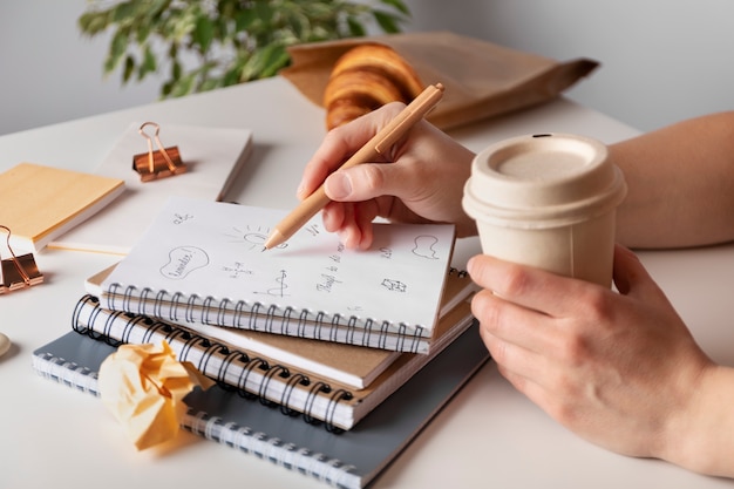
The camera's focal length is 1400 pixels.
the crumpled yellow paper ball how wide
(Unit: centimeters)
Answer:
5.6 centimetres
Which of these is closer to the viewer: the croissant or the disposable coffee cup?
Answer:
the disposable coffee cup
I'm curious how wide the disposable coffee cup is. (Unit: centimeters)
Answer:
8.2 centimetres
In this image, which is closer: the brown paper bag or the crumpled yellow paper ball?
Answer:
the crumpled yellow paper ball
